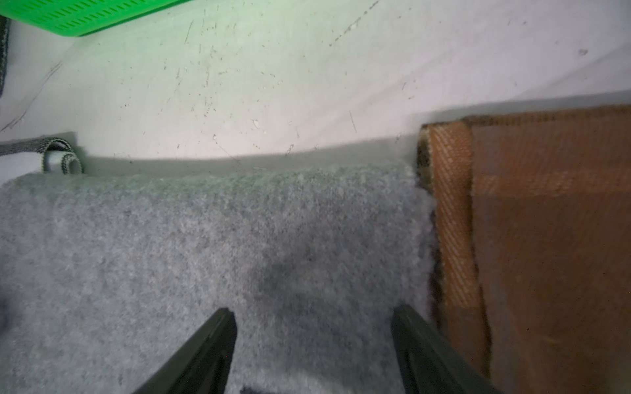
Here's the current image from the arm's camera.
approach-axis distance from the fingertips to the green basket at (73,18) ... 0.162 m.
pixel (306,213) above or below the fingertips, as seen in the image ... Above.
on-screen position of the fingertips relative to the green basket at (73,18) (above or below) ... Below.
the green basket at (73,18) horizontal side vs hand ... Left.
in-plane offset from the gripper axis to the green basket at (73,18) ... Left 0.202 m, up 0.128 m.
